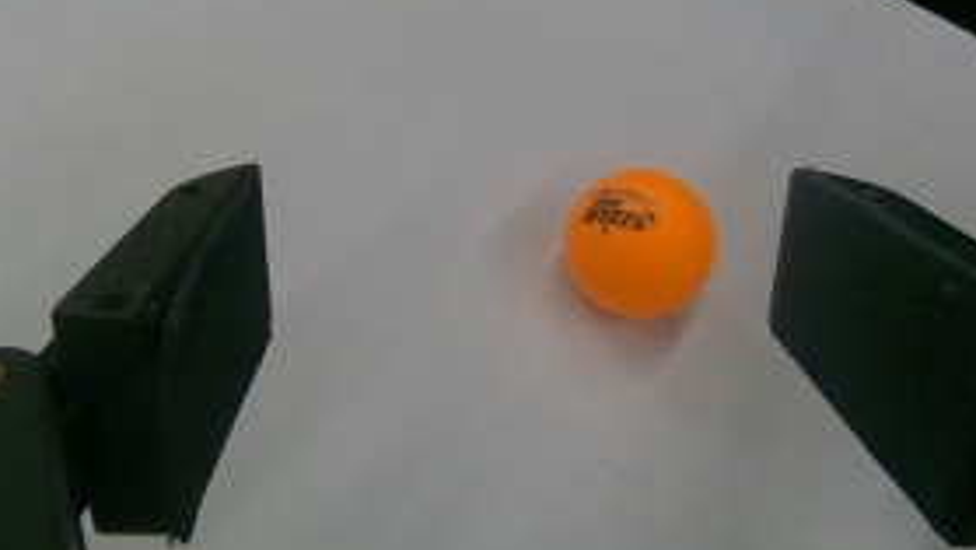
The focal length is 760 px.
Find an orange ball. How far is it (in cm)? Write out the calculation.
Pixel: (641, 232)
Edges: (564, 243), (715, 243)
Apparent size = 715 - 564 = 151 px
True size ~ 3.8 cm
Depth = focal length * true size / apparent size = 760 * 3.8 / 151 = 19.1 cm
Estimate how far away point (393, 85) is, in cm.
25.2
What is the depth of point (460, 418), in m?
0.190
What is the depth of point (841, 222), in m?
0.090
